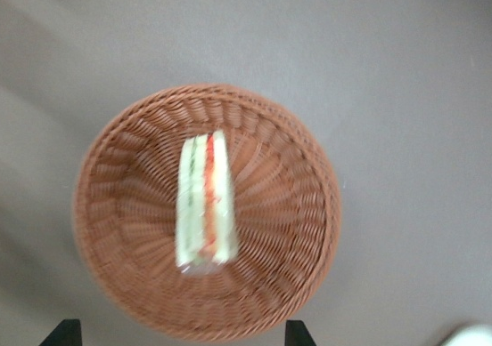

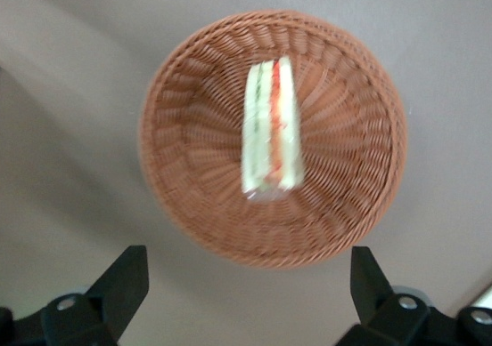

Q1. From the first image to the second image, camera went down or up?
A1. Down

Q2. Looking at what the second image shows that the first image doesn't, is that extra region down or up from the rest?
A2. Down

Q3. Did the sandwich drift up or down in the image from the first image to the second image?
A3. Up

